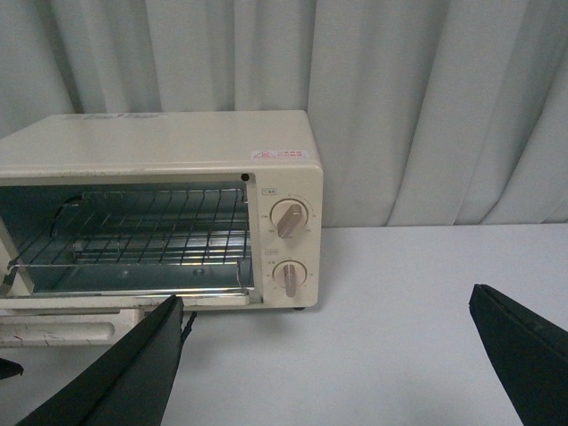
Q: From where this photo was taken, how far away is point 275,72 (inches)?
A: Approximately 18.4 in
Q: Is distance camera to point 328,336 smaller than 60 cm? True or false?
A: True
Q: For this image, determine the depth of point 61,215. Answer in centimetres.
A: Approximately 46.0 cm
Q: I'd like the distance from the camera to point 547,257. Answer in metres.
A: Approximately 0.546 m
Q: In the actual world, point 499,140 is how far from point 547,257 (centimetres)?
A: Approximately 20.1 cm
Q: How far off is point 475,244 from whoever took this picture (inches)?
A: Approximately 22.7 in
